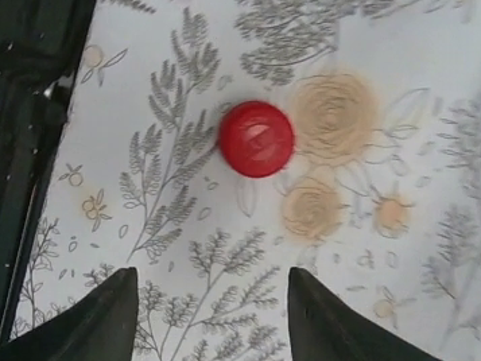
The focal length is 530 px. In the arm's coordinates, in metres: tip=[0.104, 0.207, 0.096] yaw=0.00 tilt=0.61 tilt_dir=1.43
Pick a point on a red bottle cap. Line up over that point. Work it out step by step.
Red bottle cap: at (256, 134)
Going straight down, the gripper lands at: (193, 198)
Offset right in the image ~ 0.025 m
Offset up in the image ~ 0.030 m
Image right, in the arm's axes = (cos(yaw), sin(yaw)) = (cos(0.00), sin(0.00)) = (1.000, 0.000)
Image up, in the arm's axes = (-sin(yaw), cos(yaw)) = (0.000, 1.000)
Move = offset right * image right + offset up * image up = 0.025 * (1.000, 0.000) + 0.030 * (0.000, 1.000) = (0.025, 0.030) m
Target = tip + move = (0.104, 0.207) + (0.025, 0.030) = (0.129, 0.237) m
Length of the move = sqrt(0.025**2 + 0.030**2) = 0.039 m
Lined up before the move (within 0.02 m)? 0.039 >= 0.02, so no
